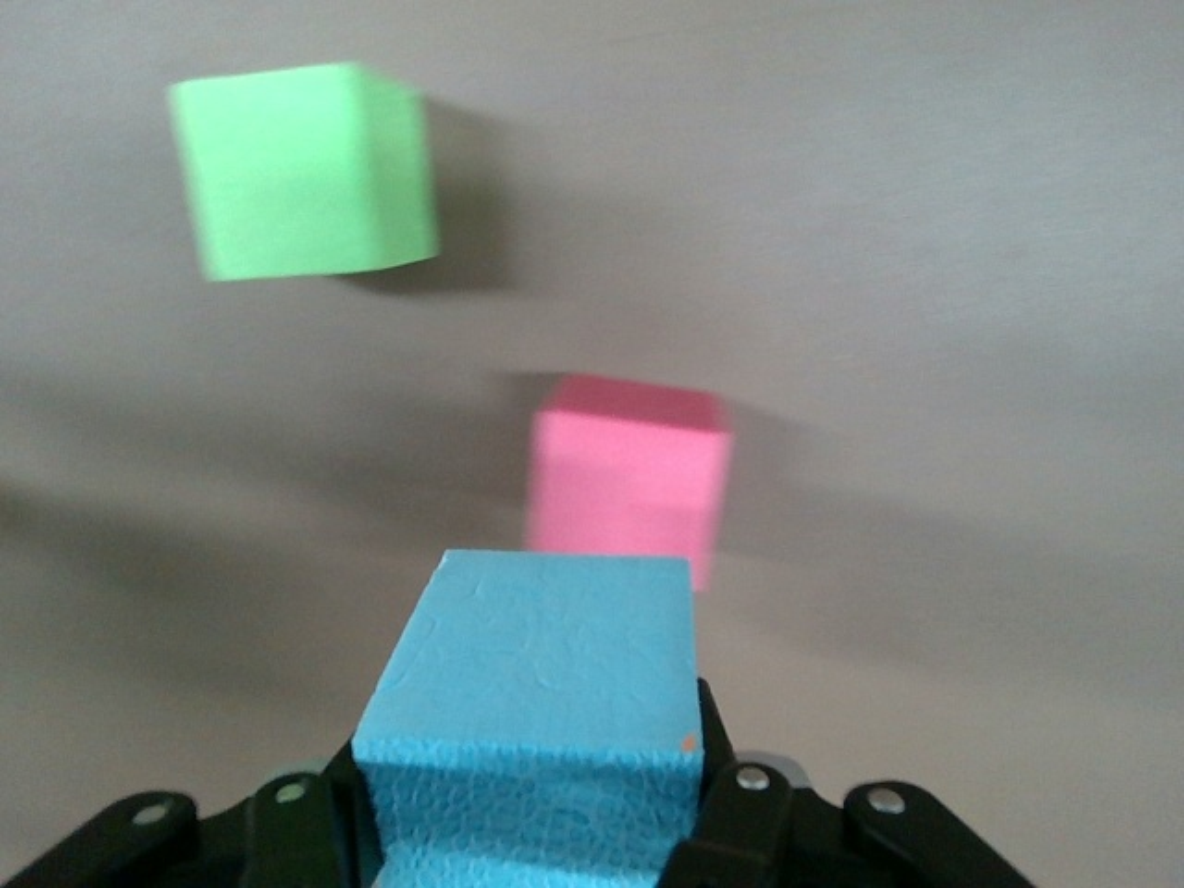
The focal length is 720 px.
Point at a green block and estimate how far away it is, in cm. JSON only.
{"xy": [300, 171], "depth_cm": 21.5}
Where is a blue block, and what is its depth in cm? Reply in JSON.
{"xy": [537, 713], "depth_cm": 12.3}
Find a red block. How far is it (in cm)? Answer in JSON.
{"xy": [628, 472], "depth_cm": 24.0}
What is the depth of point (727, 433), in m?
0.291
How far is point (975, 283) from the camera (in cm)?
26.1
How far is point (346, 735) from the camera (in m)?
0.369
